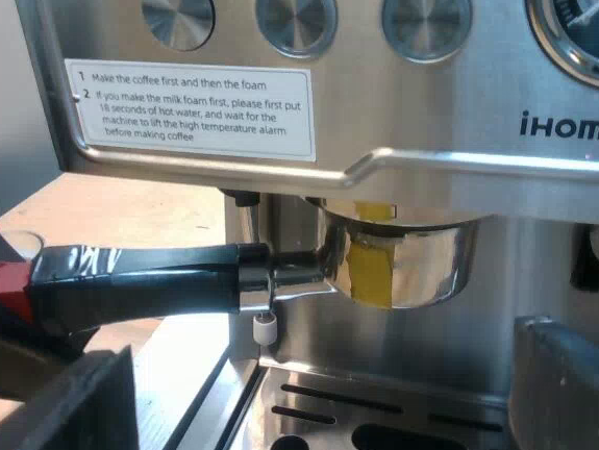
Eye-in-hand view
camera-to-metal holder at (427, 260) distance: 209mm.
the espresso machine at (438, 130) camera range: 156mm.
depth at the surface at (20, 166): 1180mm.
